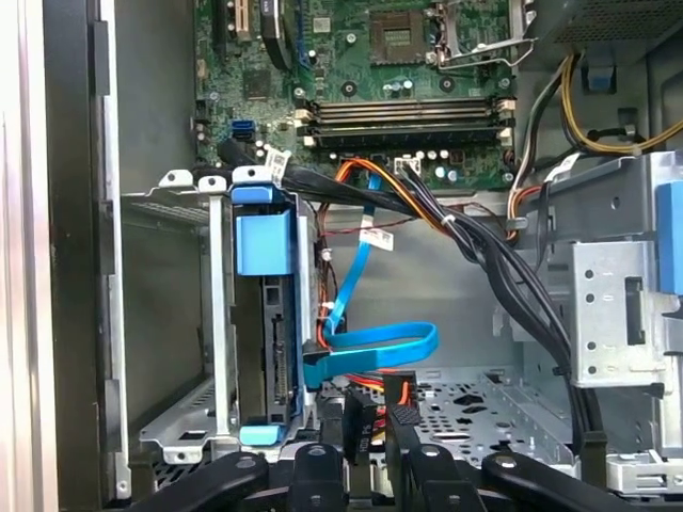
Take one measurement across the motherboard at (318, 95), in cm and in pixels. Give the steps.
True size ≈ 24.2 cm
Edges: (197, 95), (513, 95)
Size in the image = 513 - 197 = 316 px
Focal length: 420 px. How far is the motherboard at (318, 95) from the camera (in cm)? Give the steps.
Distance = focal length × true size / size in the image = 420 × 24.2 / 316 = 32.2 cm
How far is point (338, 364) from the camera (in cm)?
14.4
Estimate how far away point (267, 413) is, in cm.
19.0
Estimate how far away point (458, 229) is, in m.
0.264
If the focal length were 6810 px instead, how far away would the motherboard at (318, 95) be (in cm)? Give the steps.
Distance = focal length × true size / size in the image = 6810 × 24.2 / 316 = 521.5 cm
